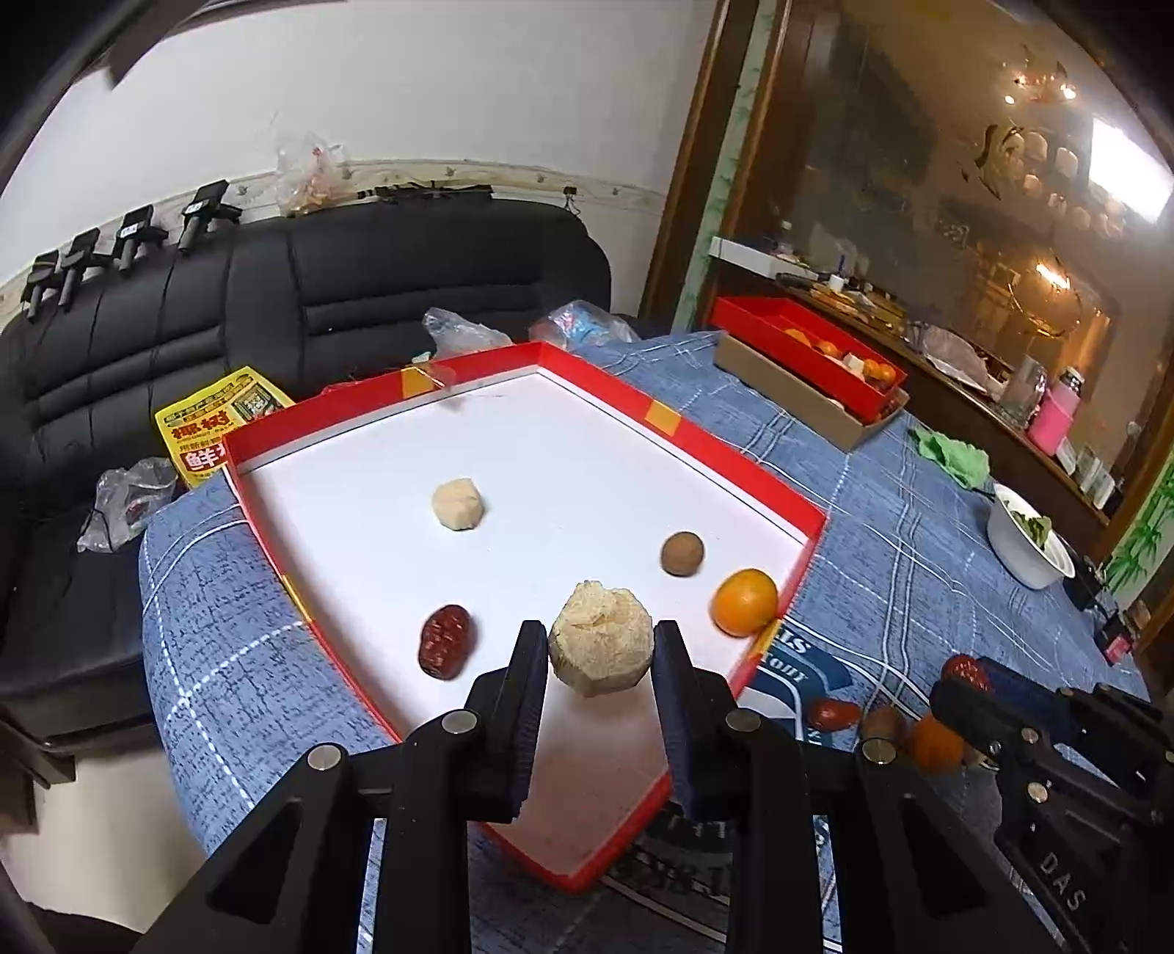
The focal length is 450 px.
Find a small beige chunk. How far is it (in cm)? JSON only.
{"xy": [601, 637], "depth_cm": 11.2}
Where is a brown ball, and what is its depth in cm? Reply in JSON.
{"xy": [682, 551], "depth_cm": 22.0}
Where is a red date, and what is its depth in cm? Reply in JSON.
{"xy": [446, 637], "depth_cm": 15.8}
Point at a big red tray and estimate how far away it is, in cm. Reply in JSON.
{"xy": [760, 323], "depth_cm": 46.5}
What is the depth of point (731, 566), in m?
0.246
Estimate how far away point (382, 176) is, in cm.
85.0
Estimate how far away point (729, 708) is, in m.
0.082
